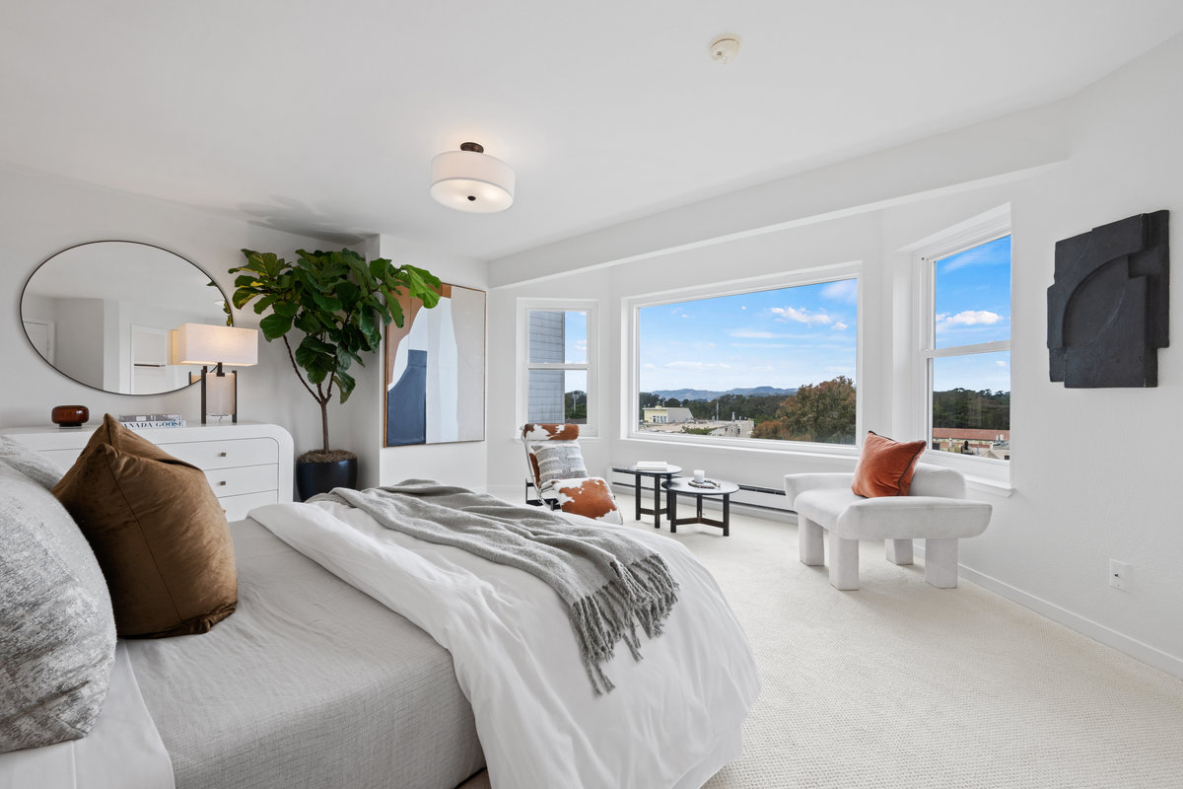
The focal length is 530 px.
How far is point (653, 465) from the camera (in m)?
4.438
